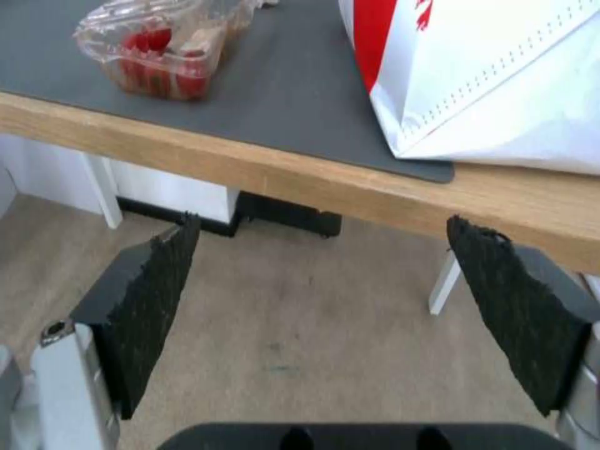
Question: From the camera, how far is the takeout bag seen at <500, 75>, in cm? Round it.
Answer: 19 centimetres.

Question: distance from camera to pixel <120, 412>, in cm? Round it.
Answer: Depth: 8 centimetres.

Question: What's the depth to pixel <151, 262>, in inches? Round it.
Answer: Approximately 4 inches.

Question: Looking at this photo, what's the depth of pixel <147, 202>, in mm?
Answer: Roughly 1294 millimetres from the viewpoint.

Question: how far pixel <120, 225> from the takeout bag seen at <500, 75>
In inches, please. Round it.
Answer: It comes to 55 inches.

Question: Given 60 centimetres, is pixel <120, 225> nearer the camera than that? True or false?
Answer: false

